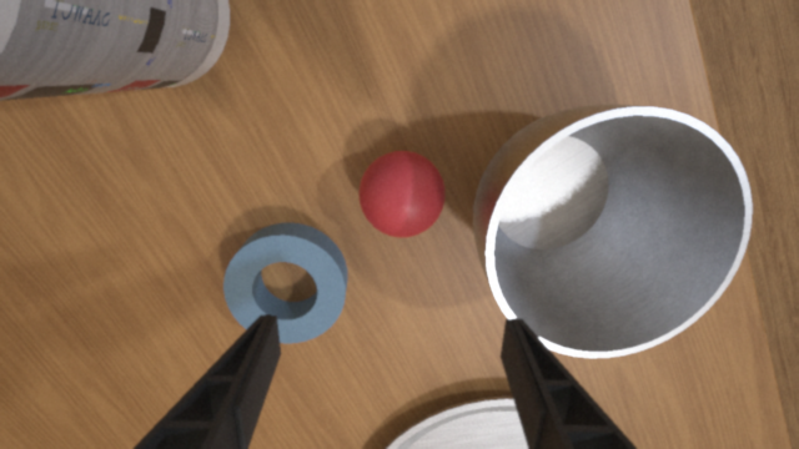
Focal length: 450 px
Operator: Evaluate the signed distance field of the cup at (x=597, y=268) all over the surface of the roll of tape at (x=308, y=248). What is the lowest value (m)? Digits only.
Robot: 0.067
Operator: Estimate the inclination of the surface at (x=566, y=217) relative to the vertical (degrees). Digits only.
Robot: 90
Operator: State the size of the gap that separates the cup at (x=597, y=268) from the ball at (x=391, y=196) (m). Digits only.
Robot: 0.013
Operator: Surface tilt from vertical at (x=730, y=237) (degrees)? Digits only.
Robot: 0
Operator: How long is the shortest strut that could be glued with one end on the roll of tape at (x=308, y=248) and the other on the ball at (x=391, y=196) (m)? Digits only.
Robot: 0.026
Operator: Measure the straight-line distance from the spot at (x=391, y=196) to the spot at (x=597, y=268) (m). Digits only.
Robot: 0.112
